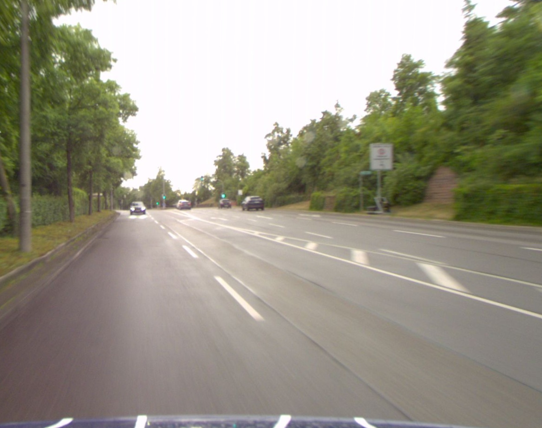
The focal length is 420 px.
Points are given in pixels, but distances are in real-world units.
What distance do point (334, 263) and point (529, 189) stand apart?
11.0m

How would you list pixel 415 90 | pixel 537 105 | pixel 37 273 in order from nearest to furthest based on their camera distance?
pixel 37 273 < pixel 537 105 < pixel 415 90

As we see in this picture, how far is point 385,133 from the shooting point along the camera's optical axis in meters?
31.9

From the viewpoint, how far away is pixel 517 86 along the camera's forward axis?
80.7 feet

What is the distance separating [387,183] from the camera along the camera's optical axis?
31537mm

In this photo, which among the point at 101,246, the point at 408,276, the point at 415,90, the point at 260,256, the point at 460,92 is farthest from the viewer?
the point at 415,90

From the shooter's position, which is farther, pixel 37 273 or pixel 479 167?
pixel 479 167

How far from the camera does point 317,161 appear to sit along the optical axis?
4476 cm

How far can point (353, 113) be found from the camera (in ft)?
150

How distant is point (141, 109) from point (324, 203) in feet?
66.2

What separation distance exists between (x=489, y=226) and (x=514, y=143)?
4122 millimetres

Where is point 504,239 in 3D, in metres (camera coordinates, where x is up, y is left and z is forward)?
(-0.79, -6.80, 16.22)

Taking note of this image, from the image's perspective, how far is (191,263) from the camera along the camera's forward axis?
36.2 feet

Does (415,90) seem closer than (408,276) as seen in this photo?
No

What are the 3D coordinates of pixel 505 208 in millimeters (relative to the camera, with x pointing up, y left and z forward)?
(246, -8333, 19705)

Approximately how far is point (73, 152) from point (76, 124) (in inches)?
97.2

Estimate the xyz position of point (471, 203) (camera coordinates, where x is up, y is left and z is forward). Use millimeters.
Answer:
(481, -7885, 21525)

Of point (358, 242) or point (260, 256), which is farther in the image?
point (358, 242)

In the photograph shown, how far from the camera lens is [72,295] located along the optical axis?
7065 mm

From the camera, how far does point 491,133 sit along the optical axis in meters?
24.7

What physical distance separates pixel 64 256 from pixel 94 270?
199 cm

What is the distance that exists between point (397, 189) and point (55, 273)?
23556 millimetres

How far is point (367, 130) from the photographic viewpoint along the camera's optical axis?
36579mm
